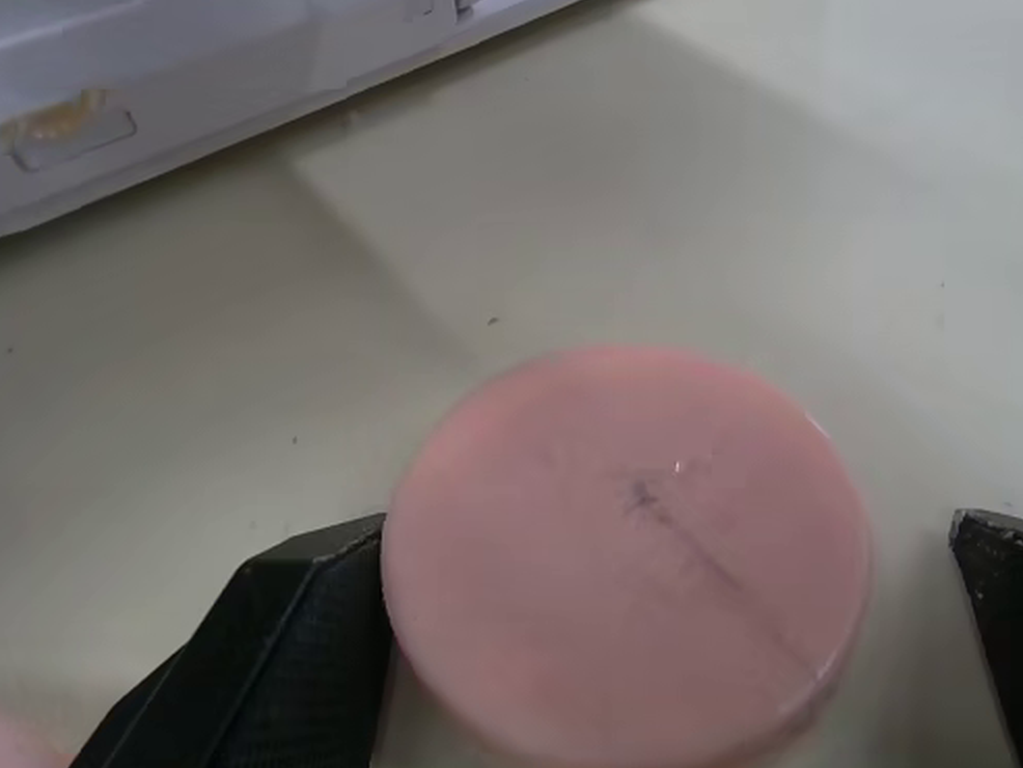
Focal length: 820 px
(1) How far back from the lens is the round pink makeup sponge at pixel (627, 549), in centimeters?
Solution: 8.7 centimeters
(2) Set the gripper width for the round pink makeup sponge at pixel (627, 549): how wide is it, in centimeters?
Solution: 5.0 centimeters
